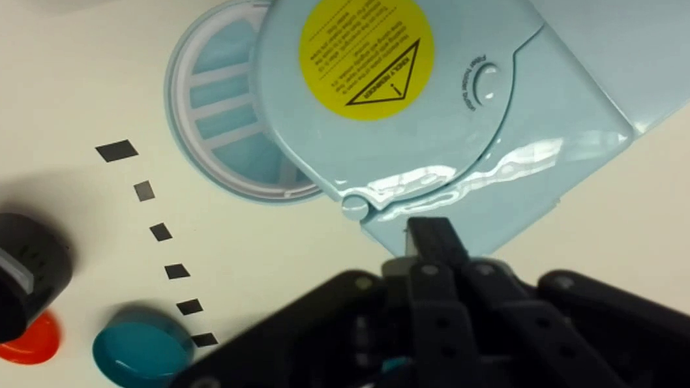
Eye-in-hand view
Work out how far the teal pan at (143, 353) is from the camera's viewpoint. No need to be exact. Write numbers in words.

Fifty-eight centimetres.

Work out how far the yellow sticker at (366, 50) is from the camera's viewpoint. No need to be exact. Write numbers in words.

Twenty-three centimetres.

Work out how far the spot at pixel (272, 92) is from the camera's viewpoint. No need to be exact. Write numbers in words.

Twenty-four centimetres.

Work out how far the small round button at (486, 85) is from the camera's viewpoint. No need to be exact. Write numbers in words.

Twenty-three centimetres.

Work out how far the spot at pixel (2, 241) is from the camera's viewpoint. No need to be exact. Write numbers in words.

Forty-five centimetres.

